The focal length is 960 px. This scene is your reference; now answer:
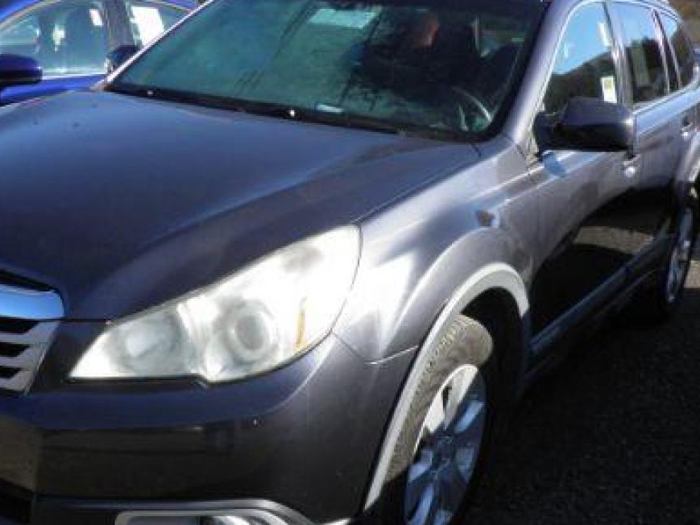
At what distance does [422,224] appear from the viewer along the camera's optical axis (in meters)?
2.47

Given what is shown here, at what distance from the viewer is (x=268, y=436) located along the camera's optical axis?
204 centimetres

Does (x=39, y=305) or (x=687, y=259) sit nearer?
(x=39, y=305)

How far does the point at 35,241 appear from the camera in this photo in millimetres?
2183

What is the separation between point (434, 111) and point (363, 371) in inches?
47.0

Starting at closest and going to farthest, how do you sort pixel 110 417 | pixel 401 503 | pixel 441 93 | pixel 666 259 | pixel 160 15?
pixel 110 417 < pixel 401 503 < pixel 441 93 < pixel 666 259 < pixel 160 15

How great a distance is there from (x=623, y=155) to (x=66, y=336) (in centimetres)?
252

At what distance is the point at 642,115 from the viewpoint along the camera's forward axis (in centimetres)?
413

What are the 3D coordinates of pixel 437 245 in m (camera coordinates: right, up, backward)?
(0.22, 0.04, -2.47)

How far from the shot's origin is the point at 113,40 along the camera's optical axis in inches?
219

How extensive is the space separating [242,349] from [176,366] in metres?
0.15

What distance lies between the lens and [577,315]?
11.8 feet

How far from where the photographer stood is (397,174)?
2.60m

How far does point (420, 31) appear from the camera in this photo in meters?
3.34

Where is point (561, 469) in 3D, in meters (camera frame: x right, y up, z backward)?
(0.77, -0.76, -3.57)

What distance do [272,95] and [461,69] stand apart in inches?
24.9

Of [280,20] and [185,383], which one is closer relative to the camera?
[185,383]

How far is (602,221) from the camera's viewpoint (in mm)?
3693

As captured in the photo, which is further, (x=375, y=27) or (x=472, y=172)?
(x=375, y=27)

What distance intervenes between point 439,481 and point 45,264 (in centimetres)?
127

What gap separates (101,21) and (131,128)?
2923 millimetres

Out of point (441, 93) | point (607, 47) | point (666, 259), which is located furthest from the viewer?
point (666, 259)

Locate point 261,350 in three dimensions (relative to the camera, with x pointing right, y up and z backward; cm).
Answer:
(-19, -19, -208)
